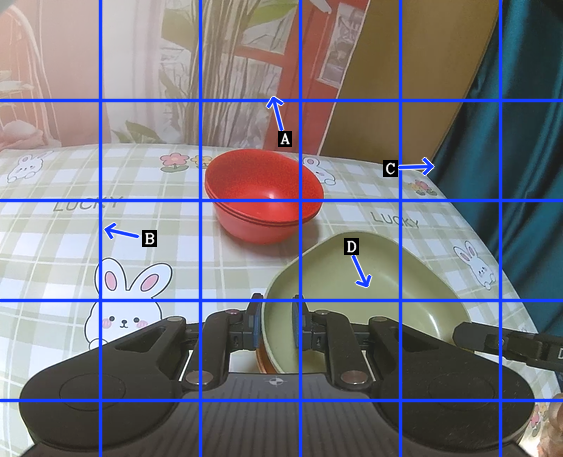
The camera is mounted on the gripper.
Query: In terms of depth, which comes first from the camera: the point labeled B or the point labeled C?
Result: the point labeled B
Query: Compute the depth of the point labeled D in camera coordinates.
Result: 19.0 centimeters
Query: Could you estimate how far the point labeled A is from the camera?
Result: 38.2 centimeters
